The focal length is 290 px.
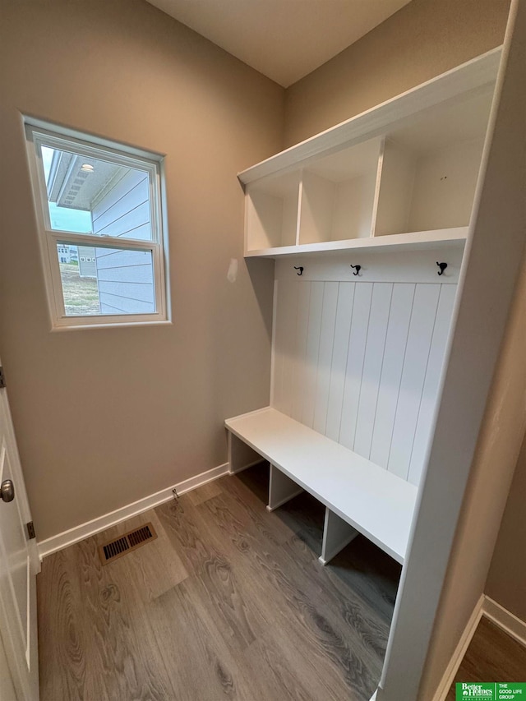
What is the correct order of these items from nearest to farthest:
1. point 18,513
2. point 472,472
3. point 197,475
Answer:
1. point 472,472
2. point 18,513
3. point 197,475

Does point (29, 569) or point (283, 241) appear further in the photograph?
point (283, 241)

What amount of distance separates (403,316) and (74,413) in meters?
1.84

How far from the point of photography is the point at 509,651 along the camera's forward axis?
1215 mm

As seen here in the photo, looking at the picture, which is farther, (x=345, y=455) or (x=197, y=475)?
(x=197, y=475)

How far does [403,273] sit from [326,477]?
117cm

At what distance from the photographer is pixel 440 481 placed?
2.36 feet

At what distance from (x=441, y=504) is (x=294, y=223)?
6.19 ft

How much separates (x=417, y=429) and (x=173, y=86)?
2238 millimetres

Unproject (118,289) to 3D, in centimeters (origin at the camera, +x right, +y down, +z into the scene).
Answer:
(-84, -36, 167)

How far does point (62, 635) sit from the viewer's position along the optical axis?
1.24m

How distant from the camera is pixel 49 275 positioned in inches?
56.4

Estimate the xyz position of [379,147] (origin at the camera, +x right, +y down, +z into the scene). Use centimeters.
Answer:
(53, -93, 132)

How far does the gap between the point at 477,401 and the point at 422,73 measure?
157 centimetres

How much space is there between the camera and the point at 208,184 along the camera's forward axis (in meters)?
1.76

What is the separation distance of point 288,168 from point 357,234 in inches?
21.5

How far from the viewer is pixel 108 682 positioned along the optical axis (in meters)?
1.10

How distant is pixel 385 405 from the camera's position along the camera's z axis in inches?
64.1

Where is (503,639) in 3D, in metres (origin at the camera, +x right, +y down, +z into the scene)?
(1.05, 1.27, 1.26)

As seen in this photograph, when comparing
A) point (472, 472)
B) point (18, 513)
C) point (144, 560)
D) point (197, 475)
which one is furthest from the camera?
point (197, 475)

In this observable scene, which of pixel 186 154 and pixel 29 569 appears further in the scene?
pixel 186 154

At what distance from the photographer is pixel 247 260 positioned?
2.03 meters

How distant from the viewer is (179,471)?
6.69ft
